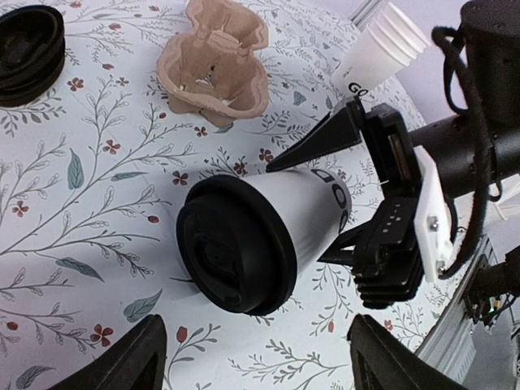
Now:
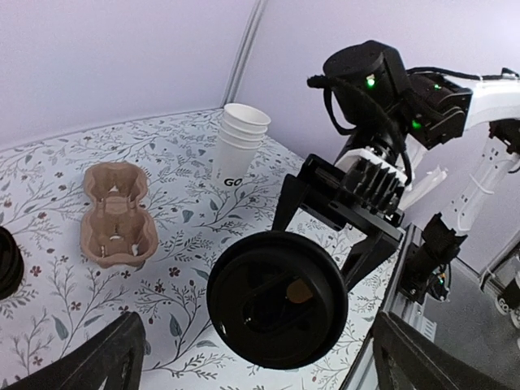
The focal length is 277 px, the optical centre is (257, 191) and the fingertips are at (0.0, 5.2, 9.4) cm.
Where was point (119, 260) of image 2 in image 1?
[207, 103]
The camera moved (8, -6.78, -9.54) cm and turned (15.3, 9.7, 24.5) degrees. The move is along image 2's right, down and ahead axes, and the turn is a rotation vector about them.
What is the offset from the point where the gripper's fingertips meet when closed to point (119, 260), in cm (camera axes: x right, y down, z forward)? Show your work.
In image 1: (207, 103)
Lens distortion: too large to triangulate
Depth ≈ 29.8 cm
Right of the camera ≈ -16.5 cm
Down from the camera ≈ 8.3 cm
Offset = (right, down, depth) − fingertips = (-16.5, 8.3, 29.8) − (0.0, 5.2, 9.4) = (-16.5, 3.1, 20.4) cm
Between the fingers? no
